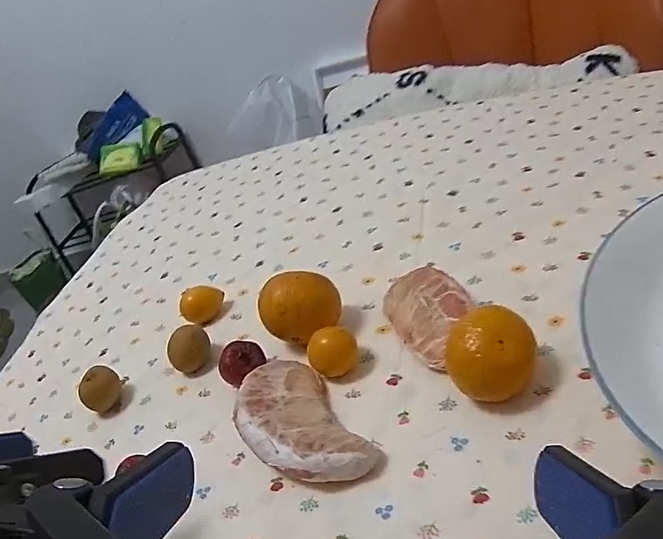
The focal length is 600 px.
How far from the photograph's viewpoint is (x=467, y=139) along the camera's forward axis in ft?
1.587

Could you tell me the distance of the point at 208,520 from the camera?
24.6 cm

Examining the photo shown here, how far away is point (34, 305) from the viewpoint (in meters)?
2.123

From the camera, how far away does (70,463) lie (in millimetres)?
230

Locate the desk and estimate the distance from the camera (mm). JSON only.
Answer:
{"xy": [425, 160], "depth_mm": 471}

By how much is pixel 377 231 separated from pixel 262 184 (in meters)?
0.181

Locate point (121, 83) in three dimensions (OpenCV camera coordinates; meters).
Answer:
(-0.734, -0.654, 1.957)

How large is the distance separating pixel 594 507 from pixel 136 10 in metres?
2.039

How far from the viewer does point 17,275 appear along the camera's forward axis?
83.19 inches

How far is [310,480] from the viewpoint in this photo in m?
0.237

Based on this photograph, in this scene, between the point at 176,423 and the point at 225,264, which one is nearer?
the point at 176,423

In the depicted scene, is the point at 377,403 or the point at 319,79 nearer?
the point at 377,403

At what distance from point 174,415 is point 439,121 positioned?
35.7 cm

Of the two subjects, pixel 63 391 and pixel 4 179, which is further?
pixel 4 179

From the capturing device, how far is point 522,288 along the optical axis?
0.993 feet

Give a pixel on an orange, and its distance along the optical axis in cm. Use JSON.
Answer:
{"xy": [491, 353], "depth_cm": 23.2}

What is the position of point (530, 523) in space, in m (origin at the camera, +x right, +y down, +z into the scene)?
(0.071, 0.090, 0.194)

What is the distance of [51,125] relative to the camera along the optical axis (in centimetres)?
210.6

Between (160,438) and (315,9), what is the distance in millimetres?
1648
